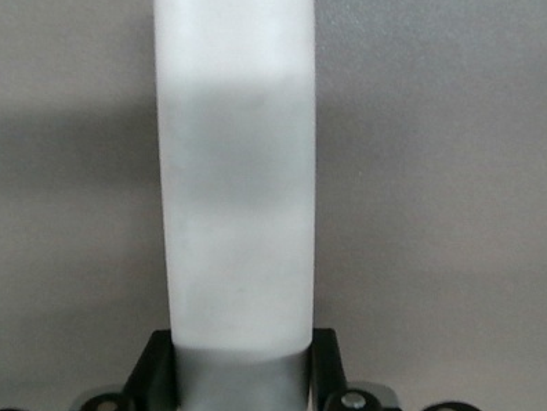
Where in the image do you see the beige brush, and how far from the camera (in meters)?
(235, 176), 0.122 meters

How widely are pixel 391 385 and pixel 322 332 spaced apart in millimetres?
58

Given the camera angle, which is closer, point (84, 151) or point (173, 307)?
point (173, 307)

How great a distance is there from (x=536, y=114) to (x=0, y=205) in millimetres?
183

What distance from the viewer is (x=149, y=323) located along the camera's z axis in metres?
0.19

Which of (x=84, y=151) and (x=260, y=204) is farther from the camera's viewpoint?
(x=84, y=151)

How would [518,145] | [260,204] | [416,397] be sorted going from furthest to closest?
1. [416,397]
2. [518,145]
3. [260,204]

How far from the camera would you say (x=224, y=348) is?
0.13 metres

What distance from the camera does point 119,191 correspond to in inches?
7.14

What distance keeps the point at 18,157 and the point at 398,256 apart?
0.438 ft

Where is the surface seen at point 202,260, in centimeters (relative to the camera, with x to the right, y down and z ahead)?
(-1.7, 1.3, 12.9)

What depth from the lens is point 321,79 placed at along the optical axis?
0.564ft

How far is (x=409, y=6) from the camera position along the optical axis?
0.17m

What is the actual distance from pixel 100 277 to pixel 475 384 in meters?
0.14

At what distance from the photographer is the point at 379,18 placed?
167mm

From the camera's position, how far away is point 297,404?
14.6 cm

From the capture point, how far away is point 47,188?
0.18 meters

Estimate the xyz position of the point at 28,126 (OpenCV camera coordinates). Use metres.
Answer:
(-0.081, -0.026, 0.176)
